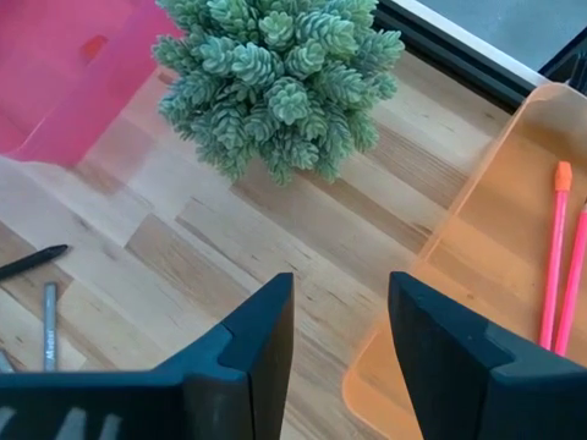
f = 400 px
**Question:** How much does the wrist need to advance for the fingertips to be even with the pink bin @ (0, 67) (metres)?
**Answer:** About 0.290 metres.

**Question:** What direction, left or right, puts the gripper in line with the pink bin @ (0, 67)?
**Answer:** Left.

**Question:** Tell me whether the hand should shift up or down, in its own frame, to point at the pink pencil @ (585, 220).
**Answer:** Down.

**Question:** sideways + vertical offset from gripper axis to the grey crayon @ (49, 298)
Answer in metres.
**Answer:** Left by 0.226 metres, down by 0.120 metres.

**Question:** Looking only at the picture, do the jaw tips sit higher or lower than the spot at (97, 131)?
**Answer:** Lower.

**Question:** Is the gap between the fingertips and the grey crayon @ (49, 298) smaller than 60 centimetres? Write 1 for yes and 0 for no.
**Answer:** 1

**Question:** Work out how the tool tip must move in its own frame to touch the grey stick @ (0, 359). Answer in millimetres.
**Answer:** Left by 265 millimetres, down by 165 millimetres, forward by 165 millimetres.

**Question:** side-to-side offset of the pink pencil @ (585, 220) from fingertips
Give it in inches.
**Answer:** Right by 8.1 inches.

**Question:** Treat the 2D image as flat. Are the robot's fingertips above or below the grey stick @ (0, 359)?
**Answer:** Above.

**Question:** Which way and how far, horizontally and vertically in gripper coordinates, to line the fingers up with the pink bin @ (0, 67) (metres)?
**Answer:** Left by 0.294 metres, up by 0.061 metres.

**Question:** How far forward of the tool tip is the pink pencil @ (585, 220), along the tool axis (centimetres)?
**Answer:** About 19.4 centimetres.

